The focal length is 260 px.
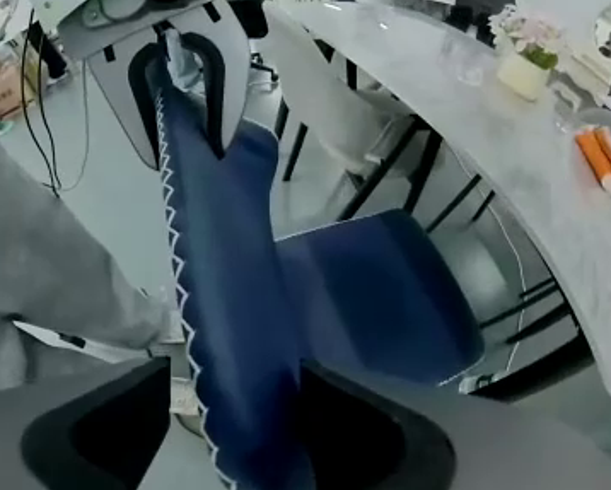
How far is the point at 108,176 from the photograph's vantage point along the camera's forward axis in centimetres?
118.2

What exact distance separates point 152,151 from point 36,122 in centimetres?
278.4

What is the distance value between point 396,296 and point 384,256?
9.1 centimetres

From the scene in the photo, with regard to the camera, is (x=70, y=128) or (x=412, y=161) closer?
(x=412, y=161)

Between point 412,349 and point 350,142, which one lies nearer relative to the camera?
point 412,349

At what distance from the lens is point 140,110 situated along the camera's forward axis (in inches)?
5.16

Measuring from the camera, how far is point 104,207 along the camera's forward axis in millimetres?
1082

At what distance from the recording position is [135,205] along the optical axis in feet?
3.66

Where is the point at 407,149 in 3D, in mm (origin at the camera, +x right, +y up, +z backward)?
(258, 230, -622)

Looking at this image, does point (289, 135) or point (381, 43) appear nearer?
point (381, 43)

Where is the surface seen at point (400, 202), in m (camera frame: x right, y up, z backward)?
(0.466, 0.203, -1.265)

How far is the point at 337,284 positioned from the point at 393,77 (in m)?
0.39

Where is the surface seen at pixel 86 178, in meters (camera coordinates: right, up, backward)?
(-1.301, 0.410, -1.156)

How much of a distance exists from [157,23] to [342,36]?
52.8 centimetres

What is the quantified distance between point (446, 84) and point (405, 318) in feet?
1.44

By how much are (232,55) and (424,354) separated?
0.55 metres

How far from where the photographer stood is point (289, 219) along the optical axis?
1161mm

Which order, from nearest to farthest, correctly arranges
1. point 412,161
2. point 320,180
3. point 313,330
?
1. point 313,330
2. point 412,161
3. point 320,180

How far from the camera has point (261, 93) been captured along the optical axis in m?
1.66

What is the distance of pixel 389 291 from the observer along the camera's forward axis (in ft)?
1.77

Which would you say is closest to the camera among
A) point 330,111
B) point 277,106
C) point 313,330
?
point 313,330

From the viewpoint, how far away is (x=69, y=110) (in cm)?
149.8

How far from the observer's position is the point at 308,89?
0.54 m
